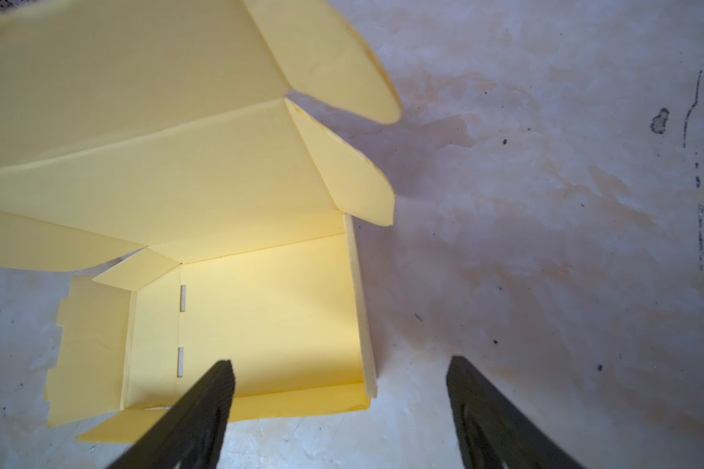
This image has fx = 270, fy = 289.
Could you work out how far sideways the hand needs to shift to line up with the paper box at pixel (x=138, y=141)? (Unit: centimetres) Roughly is fine.

6 left

Would the gripper still be short of the paper box at pixel (x=138, y=141) after advancing 5 cm in the direction it points?

No.

